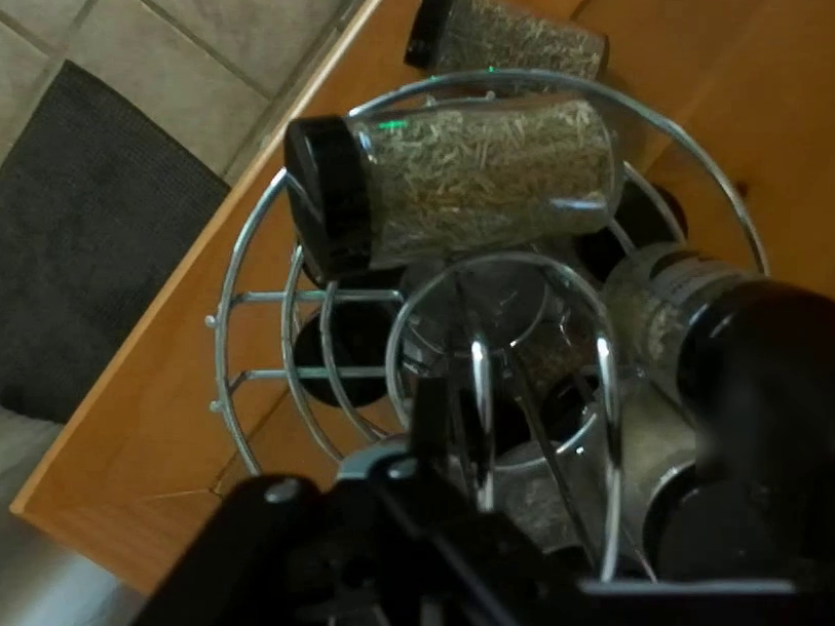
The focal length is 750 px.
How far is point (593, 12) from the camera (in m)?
0.378
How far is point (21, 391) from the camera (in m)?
1.306
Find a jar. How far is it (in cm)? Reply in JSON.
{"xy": [454, 179], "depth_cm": 20.0}
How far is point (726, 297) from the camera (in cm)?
19.2
